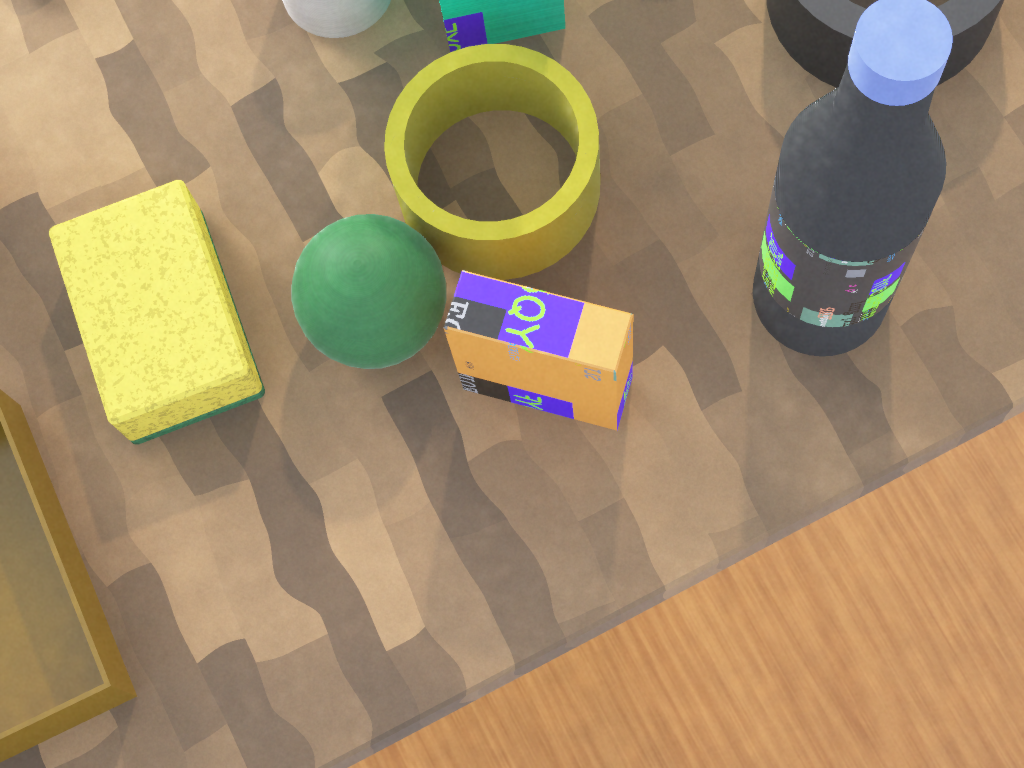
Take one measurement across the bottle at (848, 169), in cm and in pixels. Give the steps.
Real size ~ 5.9 cm
Opposite edges: (783, 141), (933, 207)
Size in the image = sqrt((933 - 783)**2 + (207 - 141)**2) = 164 px
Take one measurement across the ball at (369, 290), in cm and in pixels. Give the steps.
Real size ~ 6.5 cm
Opposite edges: (369, 214), (369, 368)
Size in the image = 368 - 214 = 154 px
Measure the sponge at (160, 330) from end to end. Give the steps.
Real size ~ 10.3 cm
Opposite edges: (115, 203), (193, 423)
Size in the image = sqrt((193 - 115)**2 + (423 - 203)**2) = 233 px
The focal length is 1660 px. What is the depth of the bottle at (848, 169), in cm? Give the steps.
Distance from the camera = focal length * real size / size in the image = 1660 * 5.9 / 164 = 59.7 cm
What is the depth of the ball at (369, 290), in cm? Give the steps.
Distance from the camera = focal length * real size / size in the image = 1660 * 6.5 / 154 = 70.1 cm
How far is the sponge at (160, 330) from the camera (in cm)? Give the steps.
Distance from the camera = focal length * real size / size in the image = 1660 * 10.3 / 233 = 73.4 cm
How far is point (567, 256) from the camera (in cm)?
75.1
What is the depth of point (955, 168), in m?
0.75
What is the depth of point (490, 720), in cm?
160.7
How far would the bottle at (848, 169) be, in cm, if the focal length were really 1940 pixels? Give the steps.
Distance from the camera = focal length * real size / size in the image = 1940 * 5.9 / 164 = 69.8 cm
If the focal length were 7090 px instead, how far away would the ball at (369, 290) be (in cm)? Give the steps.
Distance from the camera = focal length * real size / size in the image = 7090 * 6.5 / 154 = 299.3 cm
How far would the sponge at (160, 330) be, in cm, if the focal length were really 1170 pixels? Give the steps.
Distance from the camera = focal length * real size / size in the image = 1170 * 10.3 / 233 = 51.7 cm
